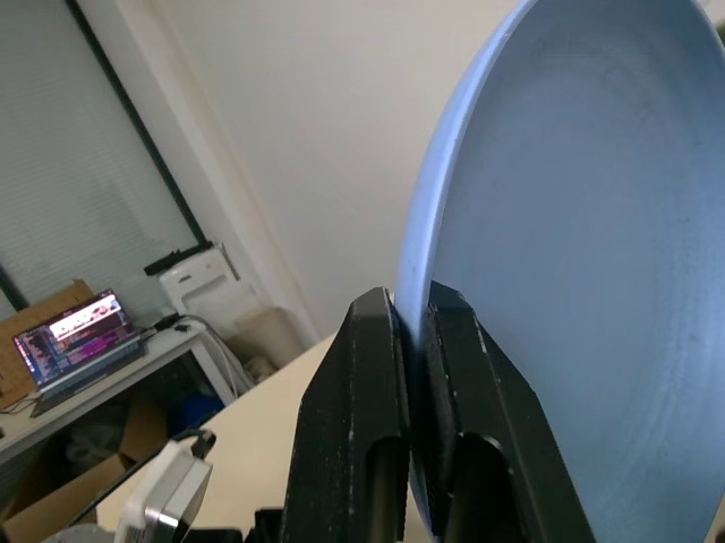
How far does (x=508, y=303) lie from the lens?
4.80 inches

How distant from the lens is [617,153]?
0.482ft

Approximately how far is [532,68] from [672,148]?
0.084 m

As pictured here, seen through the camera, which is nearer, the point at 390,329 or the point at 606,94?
the point at 390,329

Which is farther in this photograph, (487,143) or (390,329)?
(487,143)

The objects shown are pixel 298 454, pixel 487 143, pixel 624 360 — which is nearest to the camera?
pixel 298 454

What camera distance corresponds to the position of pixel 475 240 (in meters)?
0.114

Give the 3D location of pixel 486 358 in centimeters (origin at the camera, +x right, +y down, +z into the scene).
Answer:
(2.0, 1.3, 6.8)

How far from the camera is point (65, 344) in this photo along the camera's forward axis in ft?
4.584

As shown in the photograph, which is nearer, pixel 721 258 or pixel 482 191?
pixel 482 191

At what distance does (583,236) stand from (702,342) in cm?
8.0

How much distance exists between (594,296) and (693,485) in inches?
3.20

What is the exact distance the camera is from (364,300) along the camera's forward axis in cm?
8.2

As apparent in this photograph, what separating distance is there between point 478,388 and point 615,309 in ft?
0.386

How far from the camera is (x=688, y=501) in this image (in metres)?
0.157

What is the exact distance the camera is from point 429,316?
0.076 m

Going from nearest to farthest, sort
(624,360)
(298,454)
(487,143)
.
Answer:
(298,454) → (487,143) → (624,360)

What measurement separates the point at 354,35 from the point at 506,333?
34.91 inches

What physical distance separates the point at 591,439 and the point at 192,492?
0.173 m

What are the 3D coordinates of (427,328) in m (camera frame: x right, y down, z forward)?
(0.012, 0.009, 0.075)

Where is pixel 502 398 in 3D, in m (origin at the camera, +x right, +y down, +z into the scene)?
(0.021, 0.018, 0.064)

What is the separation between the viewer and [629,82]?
0.465 feet

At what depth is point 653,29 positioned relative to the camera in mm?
136
